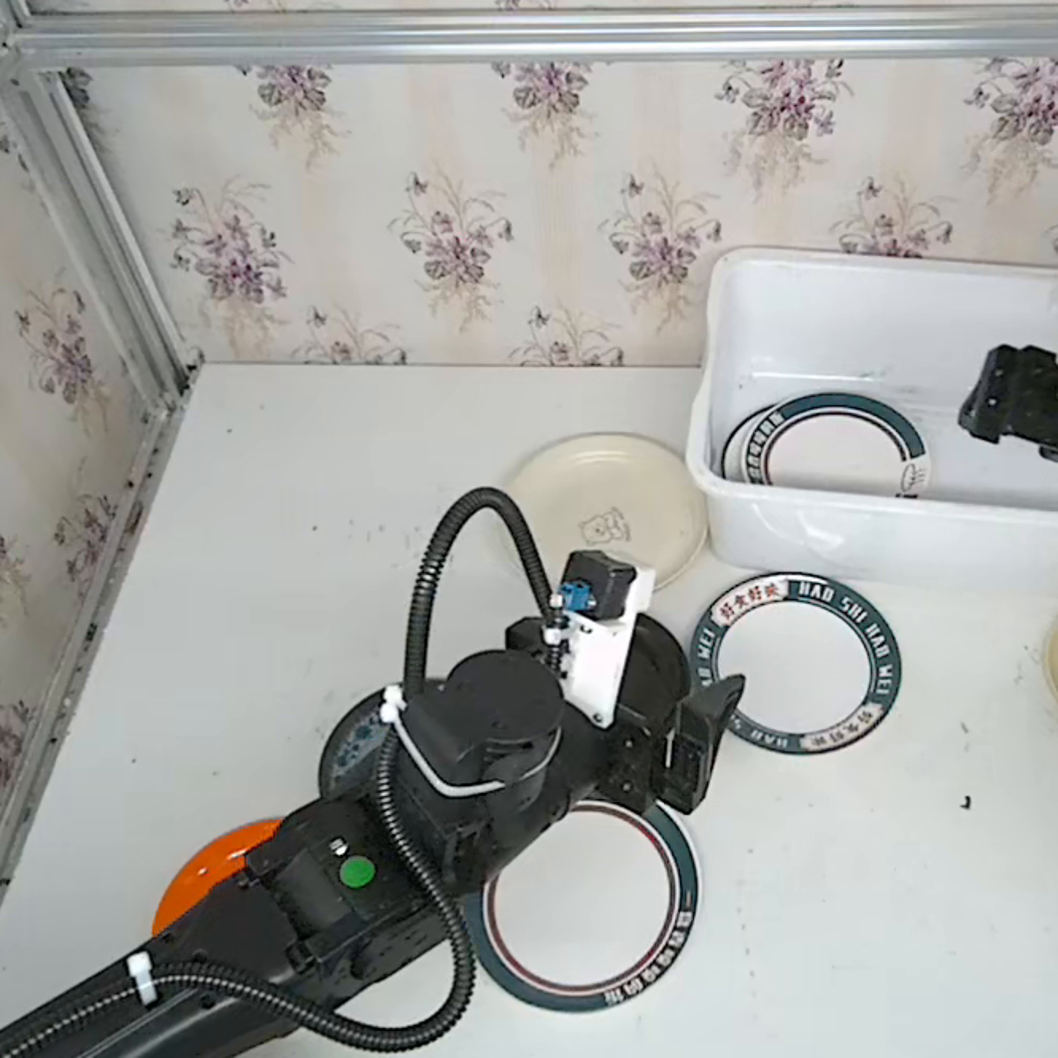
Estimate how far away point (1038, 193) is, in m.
1.150
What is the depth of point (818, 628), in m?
1.030
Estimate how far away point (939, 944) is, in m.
0.861
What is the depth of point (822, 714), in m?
0.969
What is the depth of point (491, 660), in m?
0.559
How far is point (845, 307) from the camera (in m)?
1.145
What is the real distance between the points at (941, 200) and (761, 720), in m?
0.556
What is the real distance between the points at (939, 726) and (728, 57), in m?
0.625
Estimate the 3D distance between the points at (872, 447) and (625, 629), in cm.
57.9
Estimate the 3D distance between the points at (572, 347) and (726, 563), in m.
0.342
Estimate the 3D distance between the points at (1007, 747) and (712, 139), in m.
0.617
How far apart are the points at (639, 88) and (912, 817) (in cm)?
69.0
